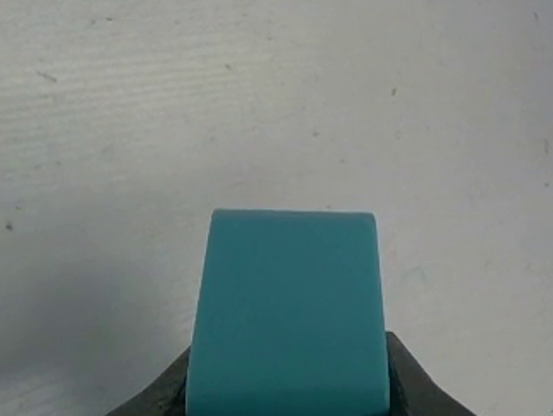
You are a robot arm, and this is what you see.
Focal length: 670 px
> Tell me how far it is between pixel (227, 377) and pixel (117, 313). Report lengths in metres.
0.142
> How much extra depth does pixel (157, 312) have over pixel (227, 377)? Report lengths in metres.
0.140
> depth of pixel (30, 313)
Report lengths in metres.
0.222
